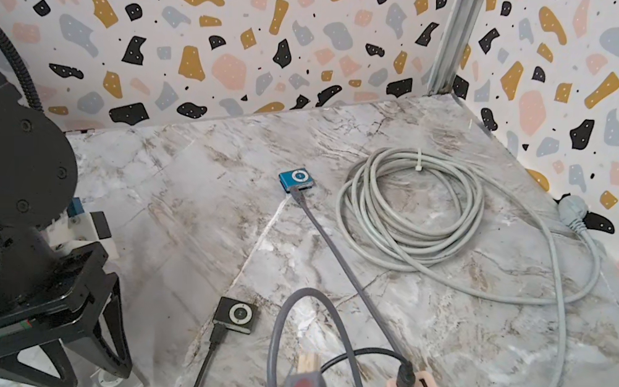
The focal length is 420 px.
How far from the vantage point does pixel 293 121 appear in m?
0.685

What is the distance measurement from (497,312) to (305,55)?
492 millimetres

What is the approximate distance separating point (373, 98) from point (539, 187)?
337mm

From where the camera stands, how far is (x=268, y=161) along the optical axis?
1.984ft

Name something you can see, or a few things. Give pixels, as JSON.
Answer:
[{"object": "player", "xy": [118, 386]}]

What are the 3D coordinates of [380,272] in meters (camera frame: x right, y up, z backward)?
(0.083, -0.088, -0.485)

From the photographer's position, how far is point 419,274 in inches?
19.26

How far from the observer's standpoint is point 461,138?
2.320 ft

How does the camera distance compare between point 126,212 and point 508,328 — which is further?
point 126,212

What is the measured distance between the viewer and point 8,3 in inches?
21.97

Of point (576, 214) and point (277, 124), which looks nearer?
point (576, 214)

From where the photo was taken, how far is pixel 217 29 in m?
0.666

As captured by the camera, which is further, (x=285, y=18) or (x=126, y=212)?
(x=285, y=18)

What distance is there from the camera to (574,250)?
550 mm

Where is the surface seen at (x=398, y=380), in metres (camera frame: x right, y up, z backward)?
(0.067, -0.132, -0.301)

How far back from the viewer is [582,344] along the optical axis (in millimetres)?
447

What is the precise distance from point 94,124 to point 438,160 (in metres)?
0.544
